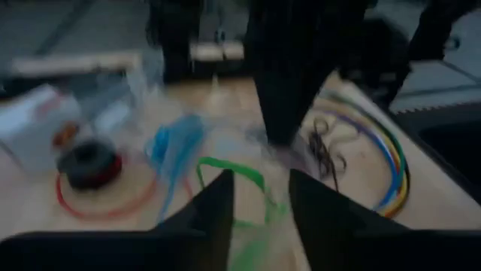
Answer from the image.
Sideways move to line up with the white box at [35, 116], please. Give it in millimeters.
276 mm left

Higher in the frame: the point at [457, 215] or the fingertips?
the fingertips

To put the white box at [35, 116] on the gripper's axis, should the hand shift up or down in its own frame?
down

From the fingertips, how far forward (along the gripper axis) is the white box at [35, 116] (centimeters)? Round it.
20 cm

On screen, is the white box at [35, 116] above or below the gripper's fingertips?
above

